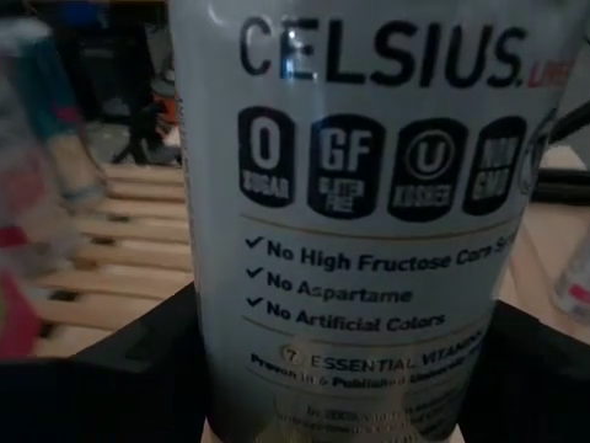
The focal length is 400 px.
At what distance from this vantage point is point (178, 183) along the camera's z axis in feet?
1.176

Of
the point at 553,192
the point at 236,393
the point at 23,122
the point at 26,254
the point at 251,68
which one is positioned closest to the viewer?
the point at 251,68

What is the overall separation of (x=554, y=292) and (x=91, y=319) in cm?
47.1

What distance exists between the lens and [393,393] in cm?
6.4

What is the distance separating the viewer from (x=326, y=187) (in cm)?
5.2

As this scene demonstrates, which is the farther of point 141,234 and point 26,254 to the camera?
point 141,234

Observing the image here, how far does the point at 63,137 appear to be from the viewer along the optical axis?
0.963 ft

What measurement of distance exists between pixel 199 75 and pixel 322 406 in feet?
0.178

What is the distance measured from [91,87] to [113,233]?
2884mm

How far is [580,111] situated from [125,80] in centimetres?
277.5

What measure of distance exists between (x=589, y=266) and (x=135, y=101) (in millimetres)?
2863

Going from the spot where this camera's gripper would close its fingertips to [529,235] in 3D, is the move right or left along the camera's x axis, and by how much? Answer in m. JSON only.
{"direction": "right", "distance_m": 0.312}

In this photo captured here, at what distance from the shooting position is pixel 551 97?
53mm

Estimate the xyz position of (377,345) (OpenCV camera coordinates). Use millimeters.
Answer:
(12, 19, 59)

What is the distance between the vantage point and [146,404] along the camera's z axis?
0.185 ft

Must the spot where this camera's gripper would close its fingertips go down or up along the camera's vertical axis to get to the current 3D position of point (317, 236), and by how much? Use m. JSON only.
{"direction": "up", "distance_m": 0.018}

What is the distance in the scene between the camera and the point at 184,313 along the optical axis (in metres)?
0.078

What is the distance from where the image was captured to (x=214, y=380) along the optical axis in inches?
2.95

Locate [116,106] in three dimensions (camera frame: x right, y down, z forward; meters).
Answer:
(-1.269, -0.814, 2.815)

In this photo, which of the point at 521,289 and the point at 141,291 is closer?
the point at 141,291

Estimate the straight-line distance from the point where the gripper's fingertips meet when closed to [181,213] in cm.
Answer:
24.1

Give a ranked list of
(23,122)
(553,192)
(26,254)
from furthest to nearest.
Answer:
(553,192), (26,254), (23,122)

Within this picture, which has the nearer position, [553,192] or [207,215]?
[207,215]

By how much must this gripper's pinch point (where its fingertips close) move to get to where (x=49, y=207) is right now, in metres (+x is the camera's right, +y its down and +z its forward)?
(-0.171, -0.029, 0.150)

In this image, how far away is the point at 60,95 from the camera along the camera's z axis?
11.17 inches

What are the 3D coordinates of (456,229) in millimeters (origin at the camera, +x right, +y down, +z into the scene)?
(22, 1, 55)

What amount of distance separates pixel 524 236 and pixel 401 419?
0.560 metres
